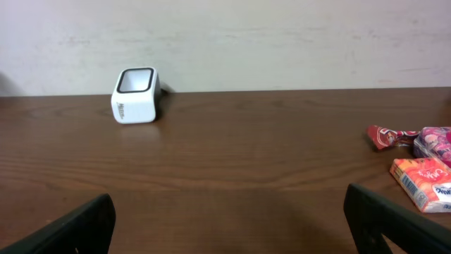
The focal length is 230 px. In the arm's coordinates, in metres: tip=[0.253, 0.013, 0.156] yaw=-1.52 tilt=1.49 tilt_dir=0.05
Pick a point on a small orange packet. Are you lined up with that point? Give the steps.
Small orange packet: pixel (421, 175)
Going straight down, the gripper lands: below the picture
Error right in the picture ≈ 0.248 m
Error up in the picture ≈ 0.158 m
Picture right, in the arm's axes = (cos(yaw), sin(yaw)) = (cos(-1.52), sin(-1.52)) = (0.051, -0.999)
Picture up, in the arm's axes = (-sin(yaw), cos(yaw)) = (0.999, 0.051)
Move = error right × picture right + error up × picture up = 0.248 × (0.051, -0.999) + 0.158 × (0.999, 0.051) = (0.170, -0.240) m
New position = tip + move = (0.253, 0.013) + (0.170, -0.240) = (0.423, -0.227) m
Distance to move = √(0.170² + (-0.240)²) = 0.294 m
Lined up (within 0.02 m)? 0.294 ≥ 0.02, so no
